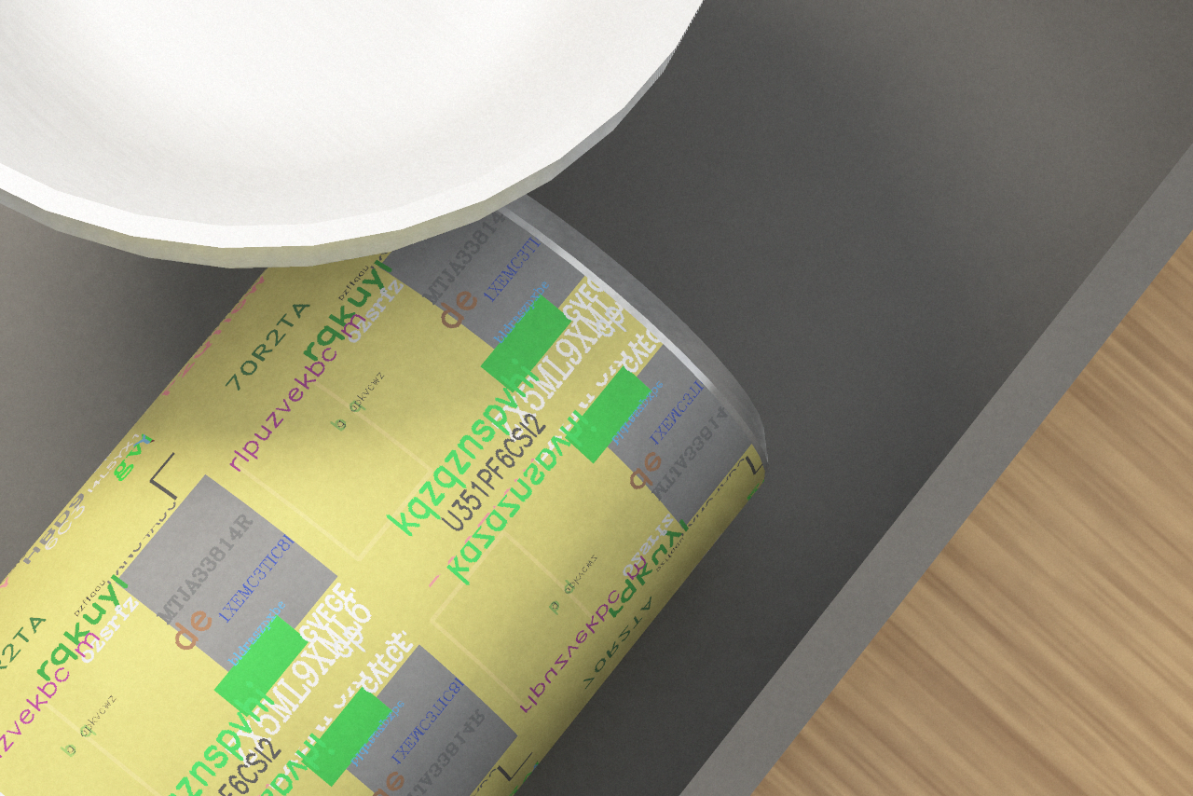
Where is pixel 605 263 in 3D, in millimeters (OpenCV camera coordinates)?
(1, -18, 431)

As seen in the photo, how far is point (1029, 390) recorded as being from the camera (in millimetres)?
428

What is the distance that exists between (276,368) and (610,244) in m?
0.088

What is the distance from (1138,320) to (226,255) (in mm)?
169

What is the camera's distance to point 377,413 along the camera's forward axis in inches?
16.69

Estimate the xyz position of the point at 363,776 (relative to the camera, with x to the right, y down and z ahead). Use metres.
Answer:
(-0.030, 0.049, 0.421)

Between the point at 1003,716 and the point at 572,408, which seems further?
the point at 1003,716

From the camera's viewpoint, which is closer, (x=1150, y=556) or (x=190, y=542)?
(x=190, y=542)

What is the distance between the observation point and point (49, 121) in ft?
1.433

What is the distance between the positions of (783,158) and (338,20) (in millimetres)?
89

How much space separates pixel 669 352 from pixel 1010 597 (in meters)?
0.094

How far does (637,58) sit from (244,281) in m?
0.110

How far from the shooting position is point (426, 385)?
42.5 cm

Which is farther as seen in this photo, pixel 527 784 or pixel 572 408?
pixel 527 784

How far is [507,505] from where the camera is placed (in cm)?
42.4

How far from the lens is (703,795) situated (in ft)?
1.367

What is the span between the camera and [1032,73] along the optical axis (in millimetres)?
512

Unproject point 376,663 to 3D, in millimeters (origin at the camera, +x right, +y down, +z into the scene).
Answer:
(-29, 34, 420)

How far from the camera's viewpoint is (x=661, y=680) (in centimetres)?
49.2

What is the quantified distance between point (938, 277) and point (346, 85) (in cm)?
10.9

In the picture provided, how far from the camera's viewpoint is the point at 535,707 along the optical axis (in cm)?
43.6
